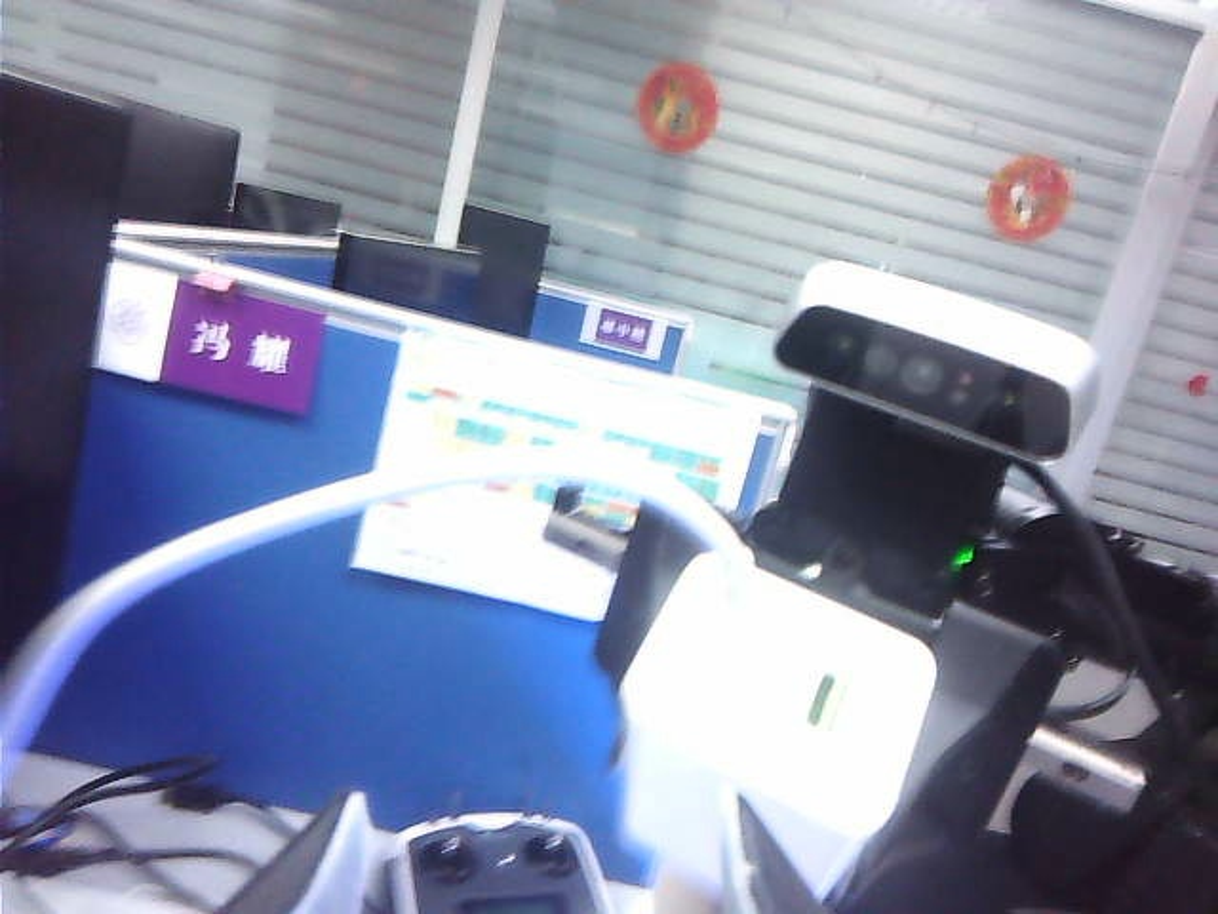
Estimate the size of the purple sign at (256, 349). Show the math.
Actual size ≈ 10.6 cm
Edge pixels: (169, 329), (316, 363)
Size in the image = sqrt((316 - 169)^2 + (363 - 329)^2) = 151 px
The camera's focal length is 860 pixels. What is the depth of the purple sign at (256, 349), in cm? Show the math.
Distance = focal length * actual size / size in the image = 860 * 10.6 / 151 = 60.4 cm
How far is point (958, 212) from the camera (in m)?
1.530
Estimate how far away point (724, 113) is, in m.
1.524
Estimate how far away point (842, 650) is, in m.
0.142
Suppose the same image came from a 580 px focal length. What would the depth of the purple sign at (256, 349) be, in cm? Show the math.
Distance = focal length * actual size / size in the image = 580 * 10.6 / 151 = 40.7 cm
